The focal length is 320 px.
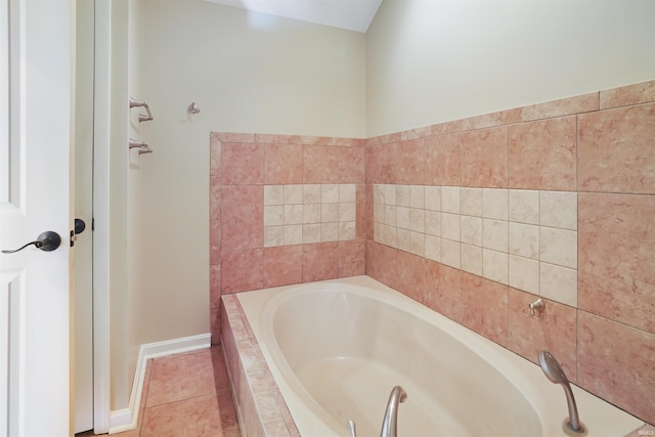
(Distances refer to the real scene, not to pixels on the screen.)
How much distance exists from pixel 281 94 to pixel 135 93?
98cm

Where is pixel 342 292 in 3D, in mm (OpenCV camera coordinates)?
(106, 526, 2314)

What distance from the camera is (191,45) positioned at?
7.09 feet

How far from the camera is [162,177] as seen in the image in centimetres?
214

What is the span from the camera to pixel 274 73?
7.82 ft

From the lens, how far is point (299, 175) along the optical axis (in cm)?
247

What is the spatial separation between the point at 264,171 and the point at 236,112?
0.46 m

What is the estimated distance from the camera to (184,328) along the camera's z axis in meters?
2.28

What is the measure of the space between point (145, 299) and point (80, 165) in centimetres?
109

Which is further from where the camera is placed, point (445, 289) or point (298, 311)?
point (298, 311)

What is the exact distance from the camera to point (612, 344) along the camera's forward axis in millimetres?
1136

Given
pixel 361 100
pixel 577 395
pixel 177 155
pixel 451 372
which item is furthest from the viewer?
pixel 361 100

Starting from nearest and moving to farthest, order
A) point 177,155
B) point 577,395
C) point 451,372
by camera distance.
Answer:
1. point 577,395
2. point 451,372
3. point 177,155

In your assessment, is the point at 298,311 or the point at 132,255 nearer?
the point at 132,255

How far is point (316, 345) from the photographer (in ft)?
7.04

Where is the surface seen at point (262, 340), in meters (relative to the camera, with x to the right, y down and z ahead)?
(-0.33, 0.62, 1.64)

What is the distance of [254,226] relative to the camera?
2.38 m

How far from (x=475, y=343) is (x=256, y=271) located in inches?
59.4

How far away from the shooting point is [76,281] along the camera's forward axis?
141 cm

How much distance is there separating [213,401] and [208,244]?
3.25 ft

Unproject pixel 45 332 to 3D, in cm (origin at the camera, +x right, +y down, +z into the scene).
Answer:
(-92, 37, 106)

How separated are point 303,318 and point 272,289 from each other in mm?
365
